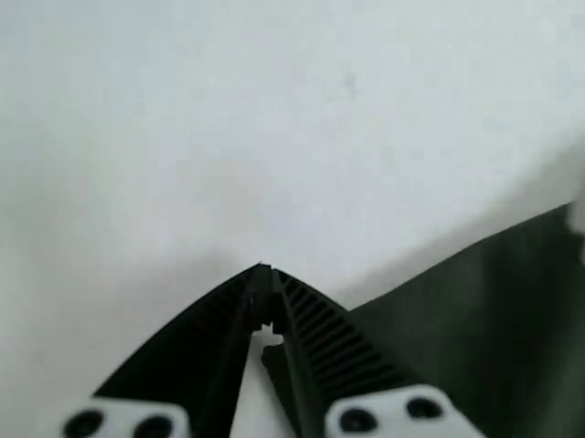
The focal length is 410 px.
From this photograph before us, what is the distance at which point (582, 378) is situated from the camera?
0.139 meters

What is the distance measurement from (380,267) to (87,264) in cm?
12.1

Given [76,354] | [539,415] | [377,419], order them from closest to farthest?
[377,419] → [539,415] → [76,354]

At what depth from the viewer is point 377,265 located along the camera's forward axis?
15.9 cm

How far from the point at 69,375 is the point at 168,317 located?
4.7 cm

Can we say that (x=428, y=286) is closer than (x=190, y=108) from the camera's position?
Yes

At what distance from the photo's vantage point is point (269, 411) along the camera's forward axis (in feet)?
0.518

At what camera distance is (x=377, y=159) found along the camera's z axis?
165mm

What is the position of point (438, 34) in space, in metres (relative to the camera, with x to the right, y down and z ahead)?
(0.060, -0.075, 0.169)

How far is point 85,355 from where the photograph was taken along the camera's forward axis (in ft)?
0.550

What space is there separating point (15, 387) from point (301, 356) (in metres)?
0.144

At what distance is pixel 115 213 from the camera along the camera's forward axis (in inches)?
6.94

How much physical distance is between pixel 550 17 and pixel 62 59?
210mm

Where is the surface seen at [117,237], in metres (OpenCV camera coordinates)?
(-0.074, 0.008, 0.174)

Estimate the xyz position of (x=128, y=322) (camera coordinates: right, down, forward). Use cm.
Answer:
(-6.6, 4.2, 16.8)

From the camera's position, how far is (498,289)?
14.8 centimetres

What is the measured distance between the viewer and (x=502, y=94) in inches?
6.40

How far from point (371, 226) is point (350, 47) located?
0.076 m

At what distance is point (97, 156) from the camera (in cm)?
18.1

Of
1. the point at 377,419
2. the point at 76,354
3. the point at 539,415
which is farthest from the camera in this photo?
the point at 76,354

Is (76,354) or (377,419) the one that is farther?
(76,354)

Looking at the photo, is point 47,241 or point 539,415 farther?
point 47,241

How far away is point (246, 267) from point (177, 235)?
0.106 feet
